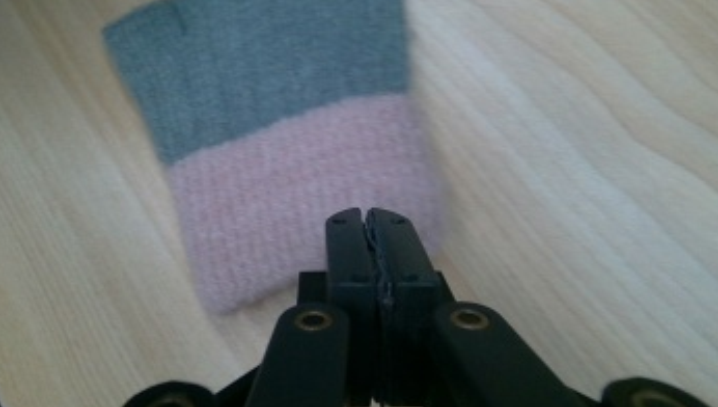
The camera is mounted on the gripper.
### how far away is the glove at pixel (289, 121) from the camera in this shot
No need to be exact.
14 centimetres

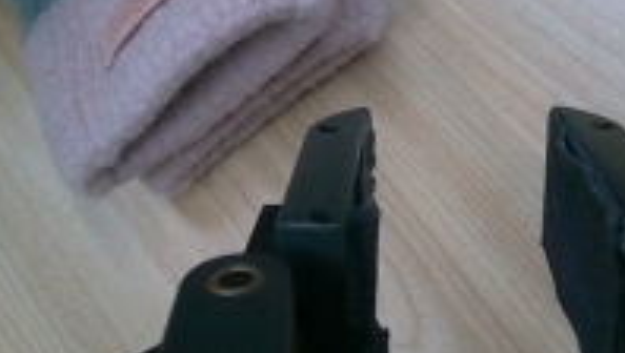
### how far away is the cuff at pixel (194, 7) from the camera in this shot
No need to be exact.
15 centimetres

